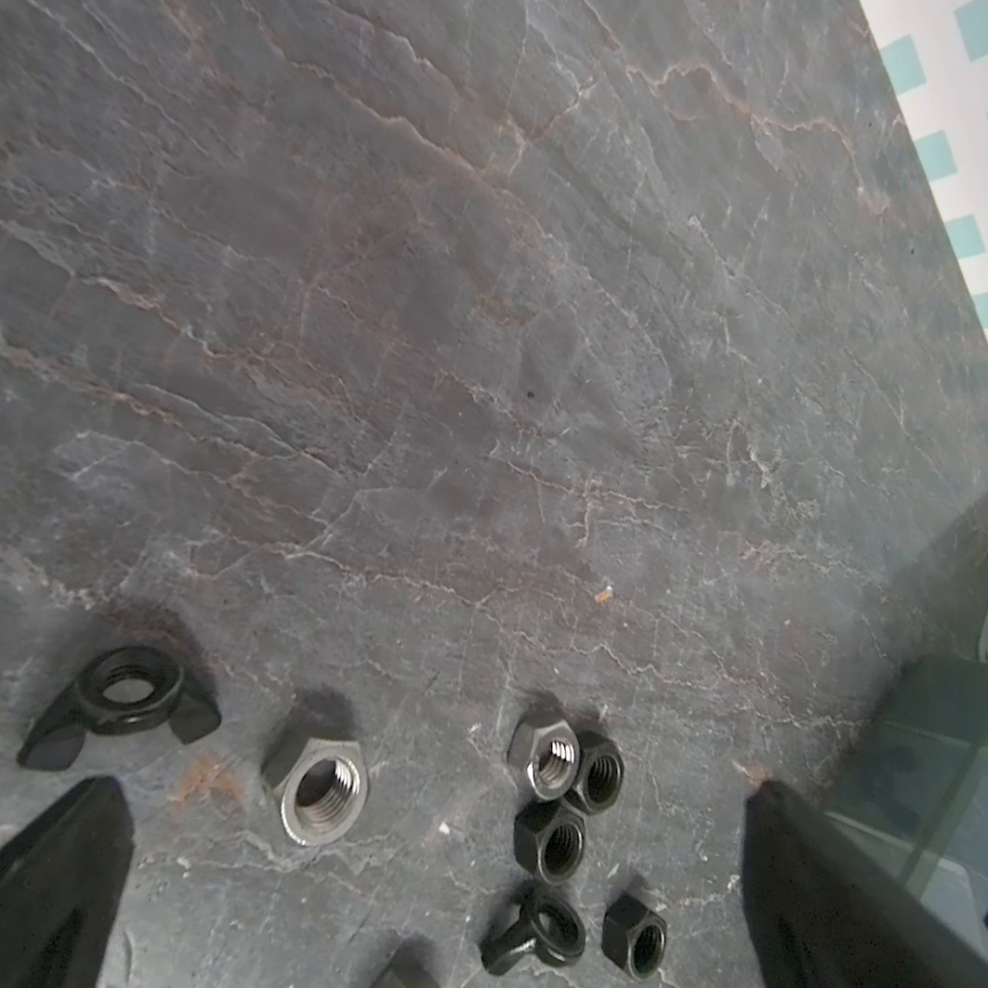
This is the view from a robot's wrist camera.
1. Relative to where the hand is now, is the silver nut near 320,790 left or right?
1: right 2: left
2
2. With 3 inches more along my pointing direction, would I still be short of the silver nut near 320,790?
1: No 2: Yes
1
